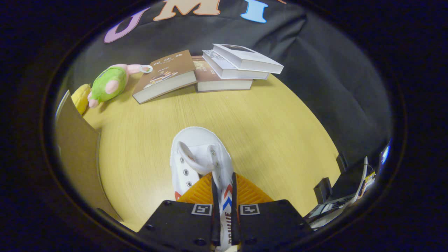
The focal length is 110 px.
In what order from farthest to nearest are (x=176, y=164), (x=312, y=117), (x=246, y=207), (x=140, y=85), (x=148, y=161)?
(x=312, y=117), (x=140, y=85), (x=148, y=161), (x=176, y=164), (x=246, y=207)

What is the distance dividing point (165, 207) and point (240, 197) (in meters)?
0.065

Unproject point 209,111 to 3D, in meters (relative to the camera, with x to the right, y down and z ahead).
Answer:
(-0.035, -0.049, 0.250)

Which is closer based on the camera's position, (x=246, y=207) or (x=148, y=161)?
(x=246, y=207)

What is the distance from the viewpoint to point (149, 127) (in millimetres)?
199

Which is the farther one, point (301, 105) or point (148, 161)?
point (301, 105)

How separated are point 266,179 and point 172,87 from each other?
304 millimetres

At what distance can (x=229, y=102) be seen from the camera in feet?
0.914

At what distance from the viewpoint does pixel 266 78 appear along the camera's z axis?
30.4 cm

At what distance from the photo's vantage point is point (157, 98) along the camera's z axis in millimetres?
243

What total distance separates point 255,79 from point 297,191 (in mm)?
412

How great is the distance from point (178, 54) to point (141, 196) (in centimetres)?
50.7

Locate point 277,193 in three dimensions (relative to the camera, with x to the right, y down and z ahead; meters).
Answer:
(0.099, 0.139, 0.172)

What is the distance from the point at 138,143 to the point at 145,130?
0.118 ft

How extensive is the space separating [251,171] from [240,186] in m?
0.093

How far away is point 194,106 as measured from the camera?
9.81 inches

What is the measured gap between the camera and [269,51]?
21.86 inches

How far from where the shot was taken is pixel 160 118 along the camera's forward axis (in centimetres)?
21.6

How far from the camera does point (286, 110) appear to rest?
12.33 inches

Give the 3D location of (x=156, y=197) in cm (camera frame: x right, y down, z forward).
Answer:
(-11.9, 13.1, 13.6)

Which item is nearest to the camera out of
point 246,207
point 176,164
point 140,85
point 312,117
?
point 246,207

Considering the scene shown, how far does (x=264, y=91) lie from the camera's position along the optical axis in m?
0.339

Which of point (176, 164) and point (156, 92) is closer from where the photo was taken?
point (176, 164)
